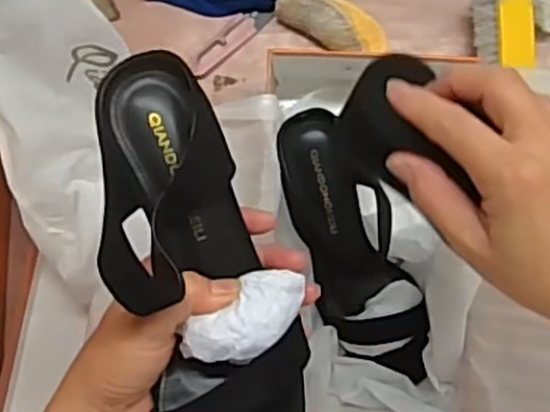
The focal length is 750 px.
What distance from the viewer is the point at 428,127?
0.35 metres

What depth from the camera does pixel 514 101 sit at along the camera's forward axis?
34.7cm

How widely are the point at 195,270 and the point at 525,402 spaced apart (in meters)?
0.29

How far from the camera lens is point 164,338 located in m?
0.39

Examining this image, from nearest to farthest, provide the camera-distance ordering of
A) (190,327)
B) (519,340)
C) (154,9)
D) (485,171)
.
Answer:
(485,171) < (190,327) < (519,340) < (154,9)

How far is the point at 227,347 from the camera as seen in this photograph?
386mm

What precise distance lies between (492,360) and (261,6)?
353 mm

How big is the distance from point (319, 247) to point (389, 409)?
0.14 meters

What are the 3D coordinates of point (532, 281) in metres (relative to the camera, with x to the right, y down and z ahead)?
(0.118, 0.035, 0.343)

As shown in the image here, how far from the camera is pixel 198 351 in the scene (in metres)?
0.39

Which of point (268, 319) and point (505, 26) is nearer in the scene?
point (268, 319)

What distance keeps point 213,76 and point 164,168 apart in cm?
29.4

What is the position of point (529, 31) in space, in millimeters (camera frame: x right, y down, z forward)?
(216, -148, 639)

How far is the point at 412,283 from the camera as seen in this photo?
0.64 meters

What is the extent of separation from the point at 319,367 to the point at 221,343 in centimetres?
23.4

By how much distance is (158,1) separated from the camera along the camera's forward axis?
26.85 inches

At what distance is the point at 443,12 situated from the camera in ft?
2.20

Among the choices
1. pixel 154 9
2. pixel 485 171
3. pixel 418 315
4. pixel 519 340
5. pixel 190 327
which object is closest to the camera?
pixel 485 171

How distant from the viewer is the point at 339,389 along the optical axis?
24.33 inches

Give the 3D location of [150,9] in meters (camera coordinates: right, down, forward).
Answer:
(-0.113, -0.179, 0.694)

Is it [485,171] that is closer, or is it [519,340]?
[485,171]

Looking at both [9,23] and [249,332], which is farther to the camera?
[9,23]

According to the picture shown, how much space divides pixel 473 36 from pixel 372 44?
0.09 m
